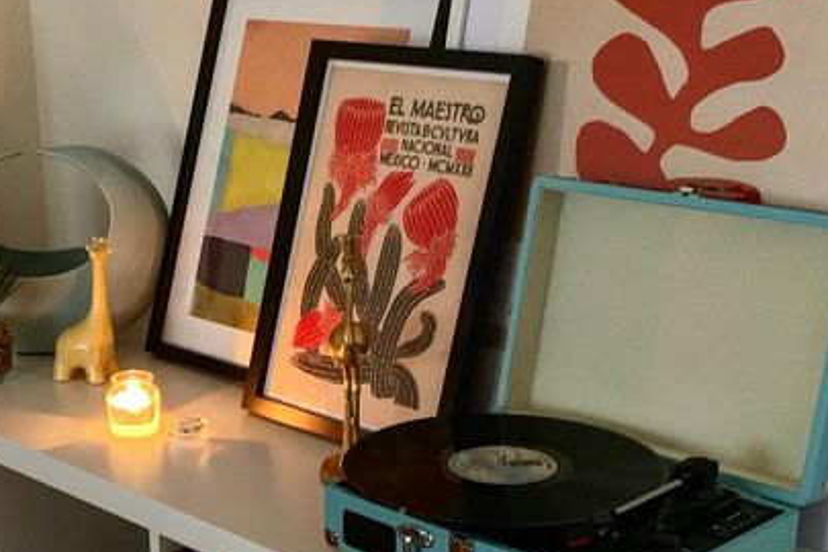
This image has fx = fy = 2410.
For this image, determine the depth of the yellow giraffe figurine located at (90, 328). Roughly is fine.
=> 2.6 m.
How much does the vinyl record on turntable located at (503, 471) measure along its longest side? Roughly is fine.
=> 0.3 m.
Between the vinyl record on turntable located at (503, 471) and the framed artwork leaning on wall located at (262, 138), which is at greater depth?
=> The framed artwork leaning on wall.
